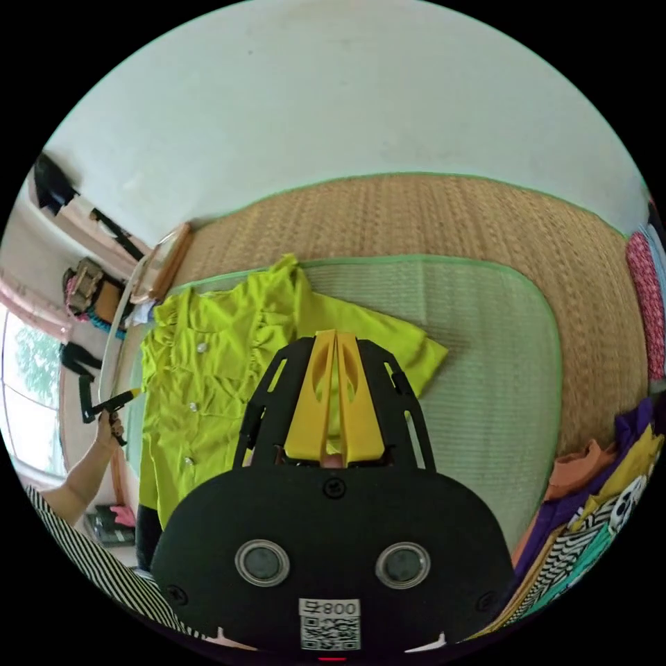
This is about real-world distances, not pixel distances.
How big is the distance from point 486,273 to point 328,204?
1.304 ft

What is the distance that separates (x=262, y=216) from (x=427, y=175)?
0.493 metres

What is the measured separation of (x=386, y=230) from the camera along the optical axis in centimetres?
35.0

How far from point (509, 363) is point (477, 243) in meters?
0.228

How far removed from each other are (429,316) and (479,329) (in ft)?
0.266

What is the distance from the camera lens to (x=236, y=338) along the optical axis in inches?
14.76

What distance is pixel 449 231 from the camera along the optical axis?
306mm

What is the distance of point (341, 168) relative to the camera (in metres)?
0.428

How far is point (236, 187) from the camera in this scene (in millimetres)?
508

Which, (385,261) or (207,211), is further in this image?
(207,211)

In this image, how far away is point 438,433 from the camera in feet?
0.726

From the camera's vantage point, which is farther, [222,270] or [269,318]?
[222,270]

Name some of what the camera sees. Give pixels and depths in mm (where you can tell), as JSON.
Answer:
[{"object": "broad woven straw mat", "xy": [444, 215], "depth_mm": 320}, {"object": "pale wall", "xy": [333, 104]}]

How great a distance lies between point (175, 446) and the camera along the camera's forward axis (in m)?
0.360

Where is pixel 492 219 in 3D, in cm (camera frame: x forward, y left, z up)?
(28.3, -33.3, 25.4)

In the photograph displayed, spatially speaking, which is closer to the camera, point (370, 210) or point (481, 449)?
point (481, 449)

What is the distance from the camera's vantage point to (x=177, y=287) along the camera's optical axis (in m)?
0.580

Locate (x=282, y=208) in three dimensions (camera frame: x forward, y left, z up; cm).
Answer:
(48.4, 15.6, 38.4)
